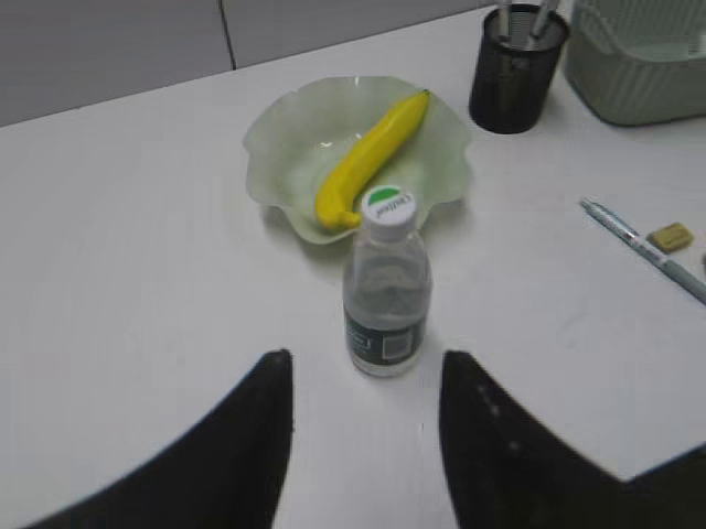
Range to the bottle?
roughly 32.6 cm
